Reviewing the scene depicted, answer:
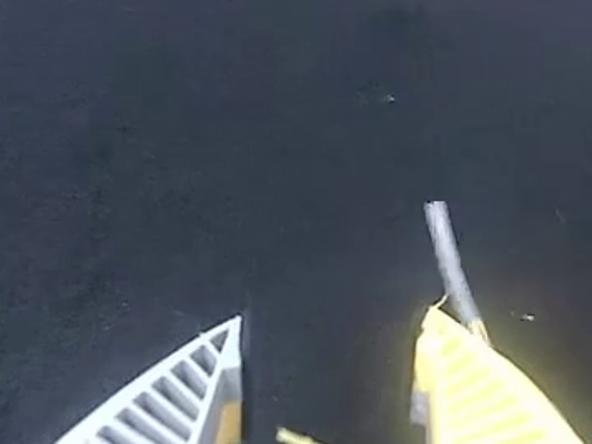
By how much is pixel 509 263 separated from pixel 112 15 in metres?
0.18

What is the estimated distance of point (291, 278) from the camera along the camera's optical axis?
228 mm

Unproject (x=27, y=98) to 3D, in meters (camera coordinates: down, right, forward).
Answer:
(-0.042, -0.092, 0.265)

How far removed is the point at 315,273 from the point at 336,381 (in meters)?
0.04

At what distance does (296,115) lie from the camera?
272 millimetres

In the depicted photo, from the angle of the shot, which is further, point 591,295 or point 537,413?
point 591,295

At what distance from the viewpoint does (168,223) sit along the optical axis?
0.24 m

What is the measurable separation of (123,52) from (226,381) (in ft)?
0.63

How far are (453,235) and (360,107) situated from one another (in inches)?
2.53

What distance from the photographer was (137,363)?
0.680 ft

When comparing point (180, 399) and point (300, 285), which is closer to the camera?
point (180, 399)

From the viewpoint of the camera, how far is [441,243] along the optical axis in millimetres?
241

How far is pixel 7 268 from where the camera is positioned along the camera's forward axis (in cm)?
22.2

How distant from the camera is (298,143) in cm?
26.4

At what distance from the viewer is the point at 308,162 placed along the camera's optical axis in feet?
0.85

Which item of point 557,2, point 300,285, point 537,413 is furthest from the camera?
point 557,2

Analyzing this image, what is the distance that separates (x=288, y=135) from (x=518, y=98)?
3.67 inches

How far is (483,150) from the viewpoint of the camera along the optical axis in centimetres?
26.9

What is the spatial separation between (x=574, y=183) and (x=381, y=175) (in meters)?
0.07

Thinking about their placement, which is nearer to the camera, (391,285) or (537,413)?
(537,413)

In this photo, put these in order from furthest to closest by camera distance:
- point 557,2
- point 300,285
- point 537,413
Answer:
1. point 557,2
2. point 300,285
3. point 537,413

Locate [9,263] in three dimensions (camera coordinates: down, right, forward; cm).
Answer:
(1.2, -8.3, 22.4)

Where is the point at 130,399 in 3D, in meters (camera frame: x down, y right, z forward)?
(0.026, -0.024, 0.110)
